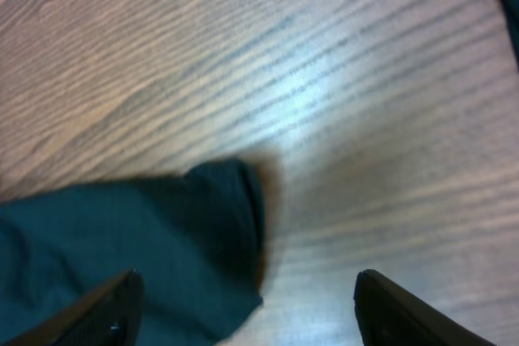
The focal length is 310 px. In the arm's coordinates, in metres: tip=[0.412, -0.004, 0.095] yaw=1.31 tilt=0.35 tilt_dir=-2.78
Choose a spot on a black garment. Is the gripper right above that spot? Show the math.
Black garment: at (36, 249)
Going straight down, the gripper lands at: (283, 204)
Error right in the picture ≈ -0.192 m
Error up in the picture ≈ -0.048 m
Picture right, in the arm's axes = (cos(yaw), sin(yaw)) = (cos(1.31), sin(1.31)) = (0.258, 0.966)
Picture up, in the arm's axes = (-sin(yaw), cos(yaw)) = (-0.966, 0.258)
Move = error right · picture right + error up · picture up = -0.192 · (0.258, 0.966) + (-0.048) · (-0.966, 0.258) = (-0.003, -0.198) m
New position = tip + move = (0.412, -0.004) + (-0.003, -0.198) = (0.409, -0.202) m
Length of the move = √((-0.003)² + (-0.198)²) = 0.198 m
Lined up (within 0.02 m)? 0.198 ≥ 0.02, so no
